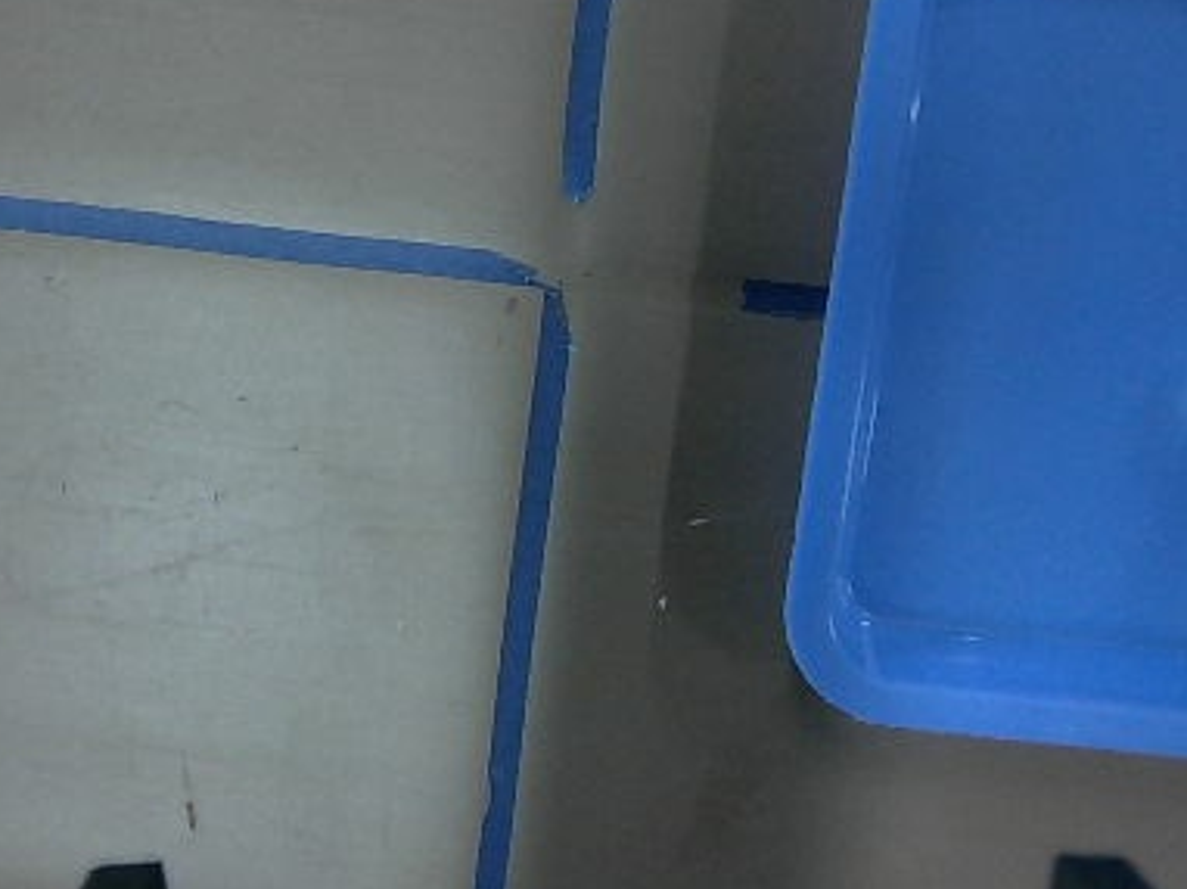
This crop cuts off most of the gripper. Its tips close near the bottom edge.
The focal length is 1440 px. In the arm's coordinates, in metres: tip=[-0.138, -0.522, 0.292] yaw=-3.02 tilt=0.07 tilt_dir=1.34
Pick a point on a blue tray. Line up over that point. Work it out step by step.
Blue tray: at (840, 421)
Going straight down, the gripper lands at: (569, 373)
Gap right in the image: about 0.079 m
Gap up in the image: about -0.009 m
Image right, in the arm's axes = (cos(yaw), sin(yaw)) = (cos(-3.02), sin(-3.02)) = (-0.993, -0.121)
Image up, in the arm's axes = (-sin(yaw), cos(yaw)) = (0.121, -0.993)
Move = gap right * image right + gap up * image up = 0.079 * (-0.993, -0.121) + (-0.009) * (0.121, -0.993) = (-0.080, -0.001) m
Target = tip + move = (-0.138, -0.522) + (-0.080, -0.001) = (-0.218, -0.523) m
Length of the move = sqrt((-0.080)^2 + (-0.001)^2) = 0.080 m
Lined up before moving (within 0.02 m)? 0.080 >= 0.02, so no
